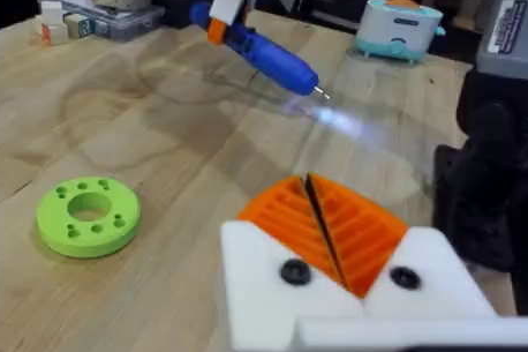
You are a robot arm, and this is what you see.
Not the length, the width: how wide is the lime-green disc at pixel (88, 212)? 8 centimetres wide.
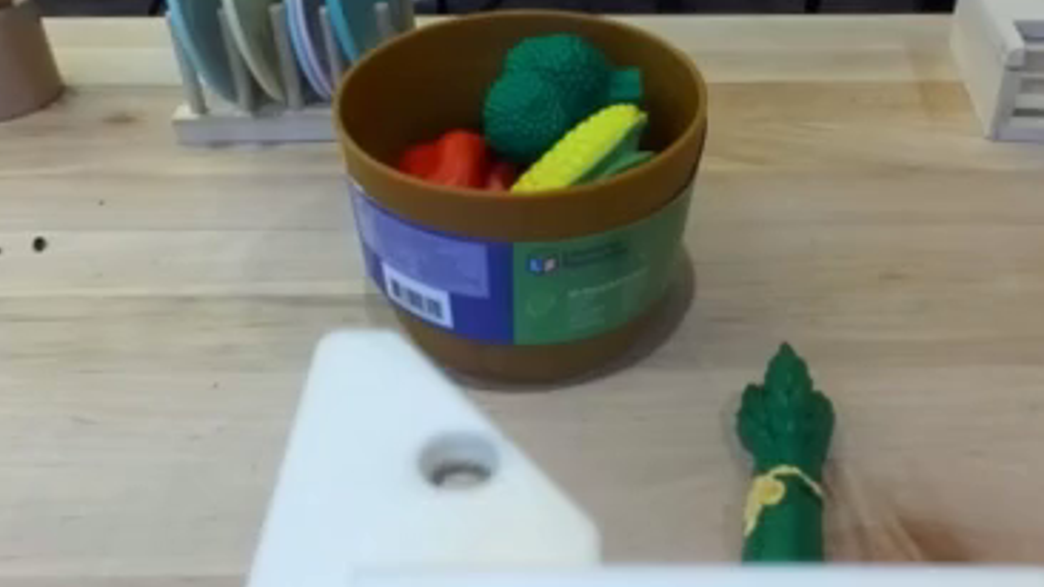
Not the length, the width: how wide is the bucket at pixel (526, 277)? 12 centimetres wide.
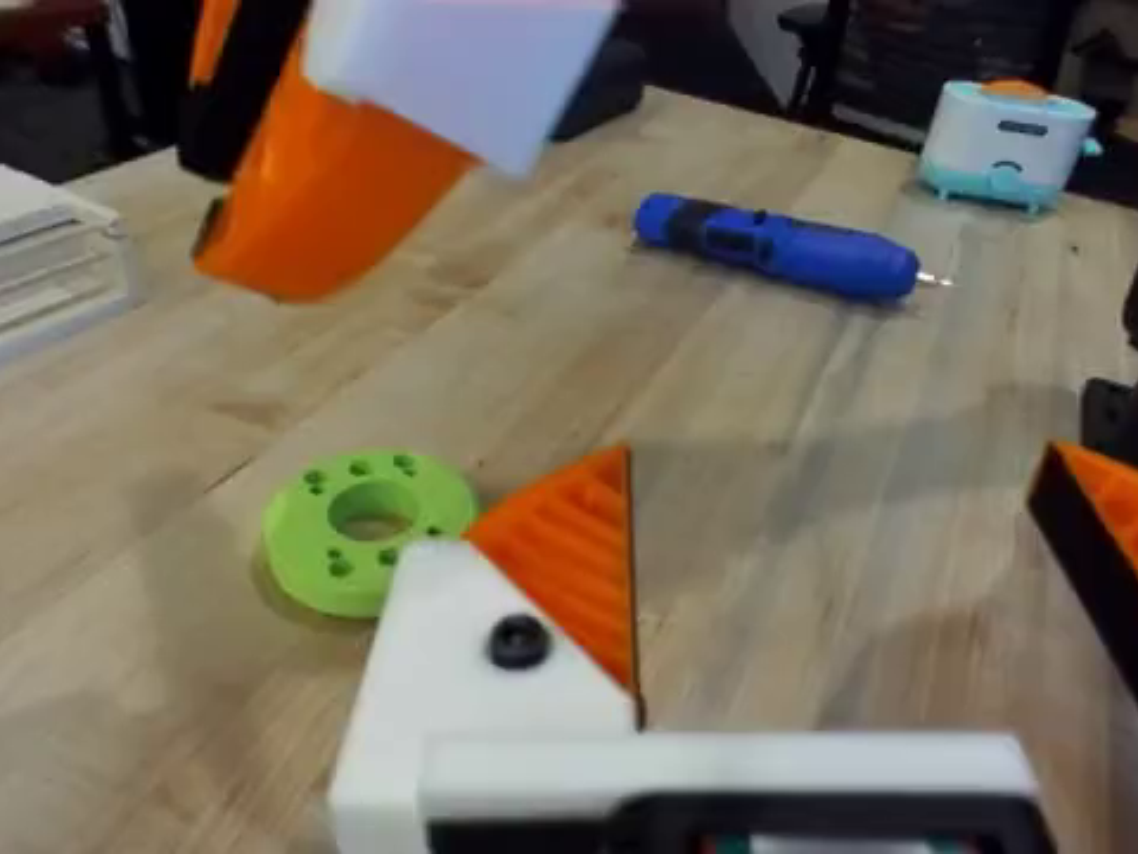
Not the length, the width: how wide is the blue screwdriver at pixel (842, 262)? 4 centimetres wide.
